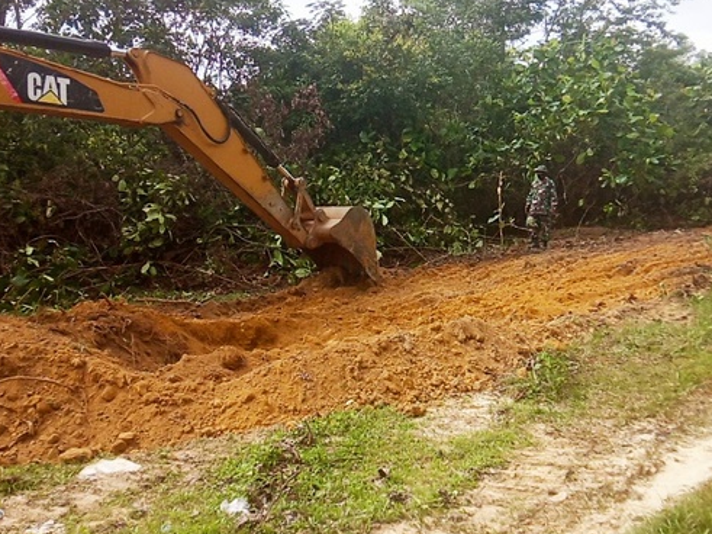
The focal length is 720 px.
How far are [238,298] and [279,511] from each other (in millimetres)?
4870

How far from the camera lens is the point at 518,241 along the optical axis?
1077cm

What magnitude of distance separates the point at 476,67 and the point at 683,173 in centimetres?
382

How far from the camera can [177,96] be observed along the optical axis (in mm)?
5489

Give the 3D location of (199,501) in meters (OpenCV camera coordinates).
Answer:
(-0.68, 1.01, 3.12)

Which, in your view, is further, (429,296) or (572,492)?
(429,296)

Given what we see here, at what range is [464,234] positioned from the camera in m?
10.5

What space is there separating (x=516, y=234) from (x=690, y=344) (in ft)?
21.2

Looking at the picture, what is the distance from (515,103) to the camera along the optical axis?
38.9ft

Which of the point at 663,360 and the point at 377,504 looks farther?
the point at 663,360

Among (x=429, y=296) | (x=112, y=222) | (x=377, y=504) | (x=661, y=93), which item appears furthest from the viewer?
(x=661, y=93)

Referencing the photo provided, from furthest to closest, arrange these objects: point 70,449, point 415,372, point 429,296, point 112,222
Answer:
point 112,222, point 429,296, point 415,372, point 70,449

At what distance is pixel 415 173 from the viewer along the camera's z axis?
10.9 metres

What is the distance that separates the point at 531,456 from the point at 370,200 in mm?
6599

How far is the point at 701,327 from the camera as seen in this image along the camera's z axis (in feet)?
18.0

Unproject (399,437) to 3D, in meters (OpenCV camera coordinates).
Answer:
(0.23, 0.90, 3.75)

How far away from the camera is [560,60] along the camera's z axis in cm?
1187

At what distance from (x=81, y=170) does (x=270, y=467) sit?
6.62 metres

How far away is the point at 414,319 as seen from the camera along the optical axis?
6094 millimetres

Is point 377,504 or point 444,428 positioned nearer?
point 377,504

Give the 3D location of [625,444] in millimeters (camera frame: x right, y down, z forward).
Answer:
(1395, 918, 3619)

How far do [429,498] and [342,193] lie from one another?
7.02 metres

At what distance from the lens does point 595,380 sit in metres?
4.54
